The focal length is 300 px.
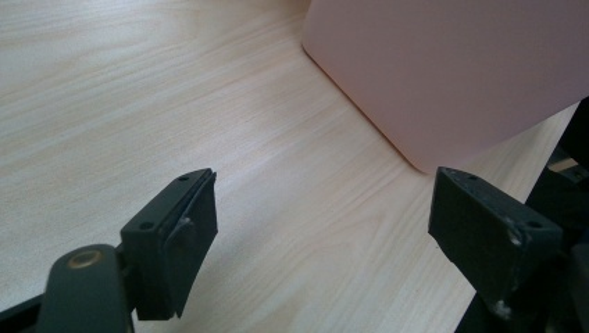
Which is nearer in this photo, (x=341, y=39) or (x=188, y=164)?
(x=188, y=164)

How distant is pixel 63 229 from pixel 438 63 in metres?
0.197

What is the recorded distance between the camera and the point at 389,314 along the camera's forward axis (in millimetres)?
162

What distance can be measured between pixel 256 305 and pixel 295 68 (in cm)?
15.6

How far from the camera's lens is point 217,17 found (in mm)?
210

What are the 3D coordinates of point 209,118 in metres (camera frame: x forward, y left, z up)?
(0.174, 0.050, 0.028)

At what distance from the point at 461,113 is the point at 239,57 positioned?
141mm

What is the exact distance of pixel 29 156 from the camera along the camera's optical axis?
13.6cm

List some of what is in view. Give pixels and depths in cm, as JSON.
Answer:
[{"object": "box wall", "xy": [445, 68], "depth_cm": 15.9}]

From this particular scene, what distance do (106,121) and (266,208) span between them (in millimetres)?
94

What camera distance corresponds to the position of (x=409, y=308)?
6.58 inches

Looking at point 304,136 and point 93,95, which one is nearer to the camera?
point 93,95

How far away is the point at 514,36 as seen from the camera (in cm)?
13.1

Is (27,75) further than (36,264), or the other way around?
(27,75)

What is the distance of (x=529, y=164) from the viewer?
0.262m

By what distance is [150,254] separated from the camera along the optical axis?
0.063 meters

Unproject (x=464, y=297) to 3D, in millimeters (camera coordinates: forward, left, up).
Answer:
(183, -104, -80)

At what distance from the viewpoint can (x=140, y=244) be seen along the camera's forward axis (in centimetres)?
6.3
